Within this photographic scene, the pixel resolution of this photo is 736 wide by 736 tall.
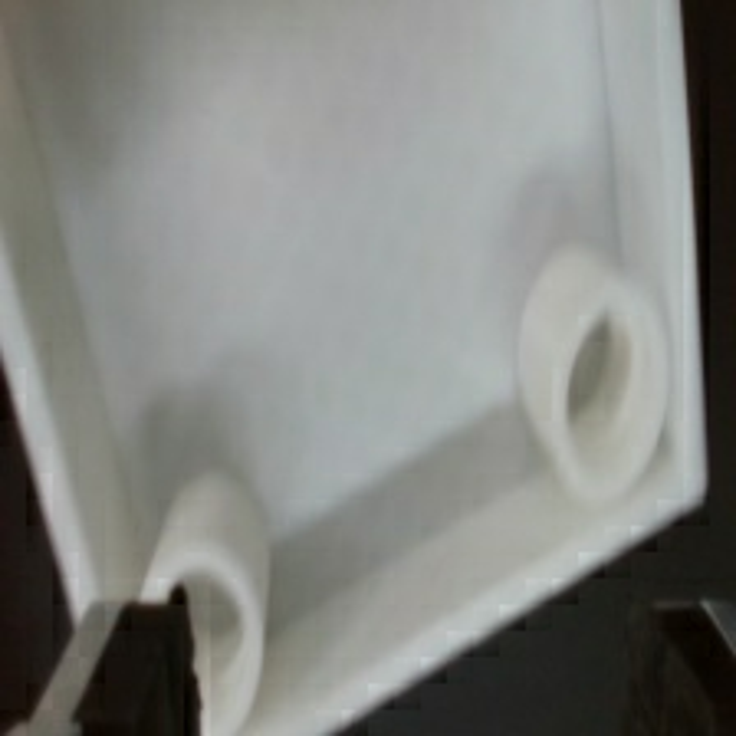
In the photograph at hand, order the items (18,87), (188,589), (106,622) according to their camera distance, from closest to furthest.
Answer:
(106,622) < (18,87) < (188,589)

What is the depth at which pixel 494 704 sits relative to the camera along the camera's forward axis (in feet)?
0.606

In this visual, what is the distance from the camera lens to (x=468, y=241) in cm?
15.7

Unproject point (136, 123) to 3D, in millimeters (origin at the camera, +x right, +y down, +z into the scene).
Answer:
(-64, -36, 140)

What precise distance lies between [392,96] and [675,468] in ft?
0.328

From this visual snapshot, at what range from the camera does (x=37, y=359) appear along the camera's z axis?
4.94 inches

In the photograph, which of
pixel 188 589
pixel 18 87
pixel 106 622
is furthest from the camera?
pixel 188 589

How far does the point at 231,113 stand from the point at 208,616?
0.283 feet

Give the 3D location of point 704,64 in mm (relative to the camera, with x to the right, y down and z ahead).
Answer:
(102, -52, 159)

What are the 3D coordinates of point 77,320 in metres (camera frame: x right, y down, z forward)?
(-0.081, -0.006, 0.143)

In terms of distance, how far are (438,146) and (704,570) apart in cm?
13.3

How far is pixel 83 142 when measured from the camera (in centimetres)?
13.9

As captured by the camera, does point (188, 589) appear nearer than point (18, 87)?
No

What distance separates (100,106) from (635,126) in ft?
0.489

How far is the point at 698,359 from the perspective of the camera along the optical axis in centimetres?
14.6

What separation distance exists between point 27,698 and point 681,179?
21.1 centimetres

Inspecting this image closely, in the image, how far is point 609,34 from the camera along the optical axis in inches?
5.98

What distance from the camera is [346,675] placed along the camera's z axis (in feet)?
0.485

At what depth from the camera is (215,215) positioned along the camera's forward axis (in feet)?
0.480

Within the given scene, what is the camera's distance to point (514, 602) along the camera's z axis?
0.484 ft

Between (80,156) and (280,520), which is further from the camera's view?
(280,520)

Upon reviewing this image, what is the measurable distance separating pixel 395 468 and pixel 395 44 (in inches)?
2.83
